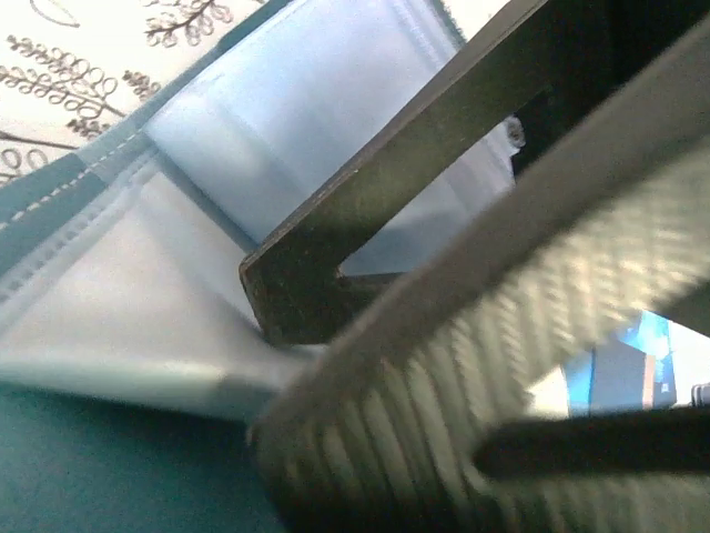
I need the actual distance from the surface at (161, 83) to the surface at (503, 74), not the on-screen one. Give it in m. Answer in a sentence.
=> The distance from the surface at (161, 83) to the surface at (503, 74) is 0.060 metres.
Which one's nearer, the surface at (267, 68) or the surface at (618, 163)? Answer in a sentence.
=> From the camera's viewpoint, the closer of the surface at (267, 68) and the surface at (618, 163) is the surface at (618, 163).
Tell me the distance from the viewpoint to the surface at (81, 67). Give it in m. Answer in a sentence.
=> By my estimate, the surface at (81, 67) is 0.082 metres from the camera.
